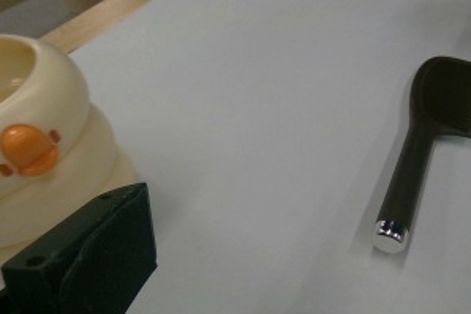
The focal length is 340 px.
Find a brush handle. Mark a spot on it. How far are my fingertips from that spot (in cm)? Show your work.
Where the fingertips would meet: pixel (315, 195), depth ≈ 11.2 cm
Brush handle: pixel (399, 204), depth ≈ 19.9 cm
Forward = object depth − fingertip depth = 19.9 − 11.2 = 8.7 cm
Right of the fingertips ≈ 5.7 cm
Down from the fingertips ≈ 0.7 cm
Straight-line distance = √(forward² + right² + down²) = √(8.7² + 5.7² + 0.7²) = 10.4 cm
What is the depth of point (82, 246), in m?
0.065
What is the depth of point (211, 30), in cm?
36.5
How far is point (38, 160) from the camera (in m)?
0.144
